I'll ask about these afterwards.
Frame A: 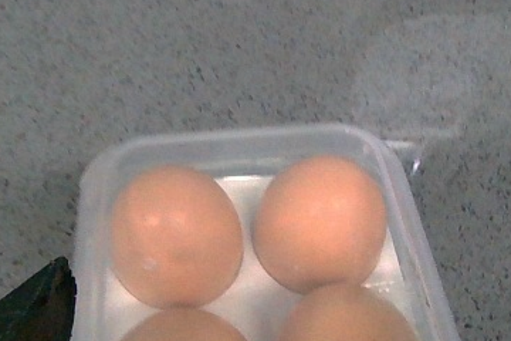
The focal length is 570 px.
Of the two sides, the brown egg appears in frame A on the left.
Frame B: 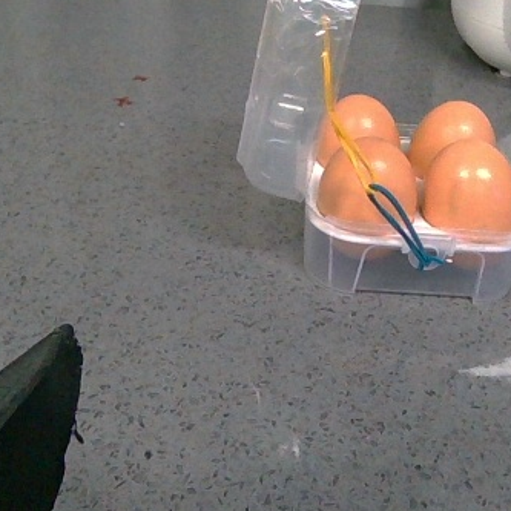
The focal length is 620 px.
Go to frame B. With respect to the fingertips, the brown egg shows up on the right side of the frame.
